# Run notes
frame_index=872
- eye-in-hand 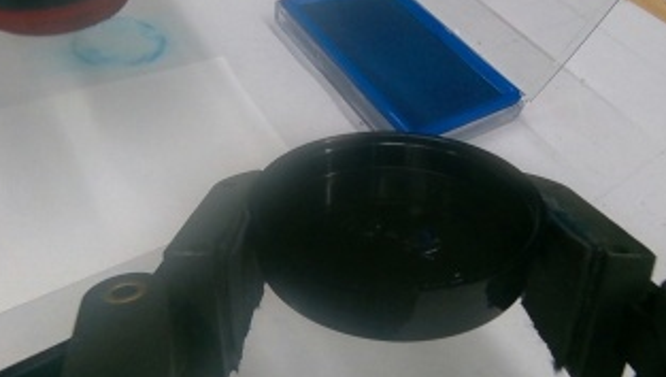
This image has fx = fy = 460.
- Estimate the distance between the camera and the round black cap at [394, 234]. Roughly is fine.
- approximately 111 mm
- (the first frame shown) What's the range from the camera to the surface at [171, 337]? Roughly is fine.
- approximately 63 mm
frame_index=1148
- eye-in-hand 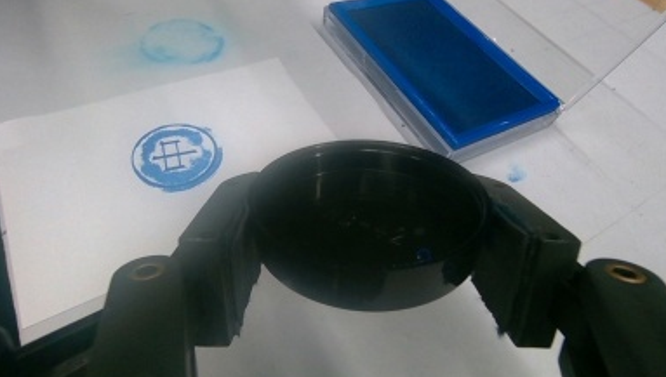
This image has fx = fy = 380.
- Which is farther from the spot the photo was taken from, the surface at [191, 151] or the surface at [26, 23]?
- the surface at [26, 23]
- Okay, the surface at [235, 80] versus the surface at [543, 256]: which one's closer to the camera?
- the surface at [543, 256]
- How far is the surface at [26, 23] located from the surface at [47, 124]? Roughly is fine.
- approximately 89 mm
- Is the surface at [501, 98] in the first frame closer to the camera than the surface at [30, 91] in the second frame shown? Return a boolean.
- false
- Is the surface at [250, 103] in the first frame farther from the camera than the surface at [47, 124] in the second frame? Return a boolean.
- true
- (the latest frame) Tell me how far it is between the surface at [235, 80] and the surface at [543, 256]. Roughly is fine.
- approximately 192 mm
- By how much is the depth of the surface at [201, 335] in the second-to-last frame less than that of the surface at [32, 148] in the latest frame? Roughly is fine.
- 102 mm
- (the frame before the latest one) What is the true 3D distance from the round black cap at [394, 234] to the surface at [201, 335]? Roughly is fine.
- approximately 53 mm
